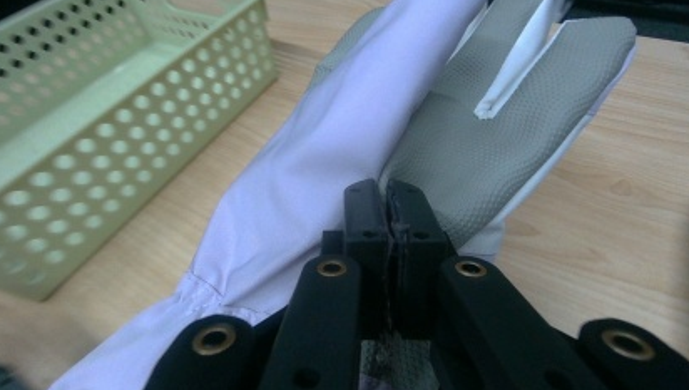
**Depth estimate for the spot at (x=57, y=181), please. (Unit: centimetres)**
Around 21.5 centimetres.

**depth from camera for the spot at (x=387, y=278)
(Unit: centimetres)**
I'd estimate 8.2 centimetres.

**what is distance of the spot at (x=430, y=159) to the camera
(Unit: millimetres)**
The spot at (x=430, y=159) sits about 128 millimetres away.

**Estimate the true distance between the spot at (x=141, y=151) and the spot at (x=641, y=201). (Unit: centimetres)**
Approximately 33.6 centimetres.

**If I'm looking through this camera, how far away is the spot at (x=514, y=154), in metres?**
Looks like 0.112 metres.

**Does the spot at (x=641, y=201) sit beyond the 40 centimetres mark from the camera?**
no

